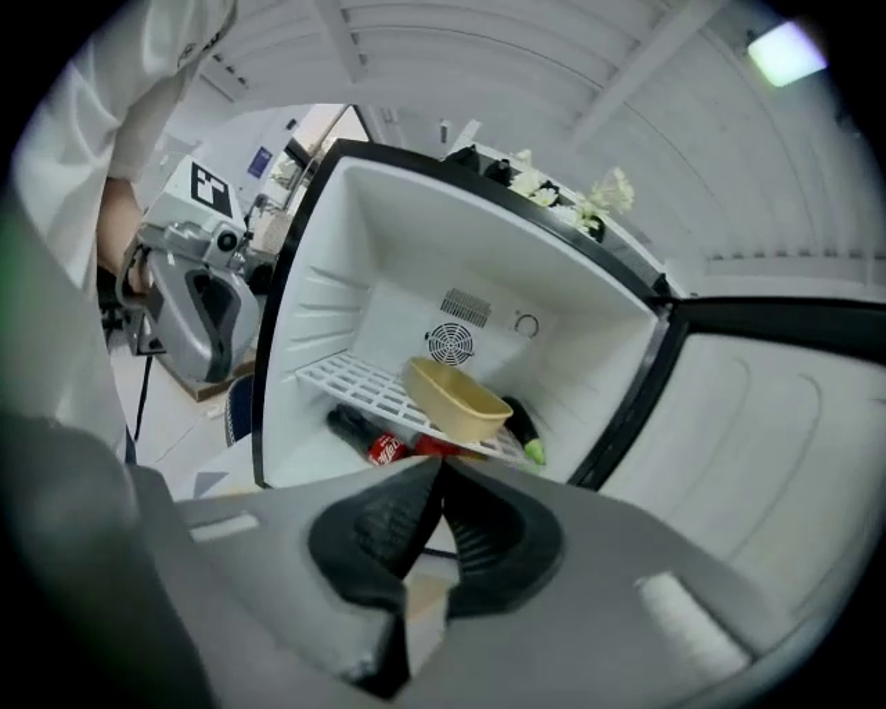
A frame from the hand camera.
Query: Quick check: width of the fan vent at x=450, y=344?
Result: approx. 8.4cm
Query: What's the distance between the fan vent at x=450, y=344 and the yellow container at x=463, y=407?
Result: approx. 17.7cm
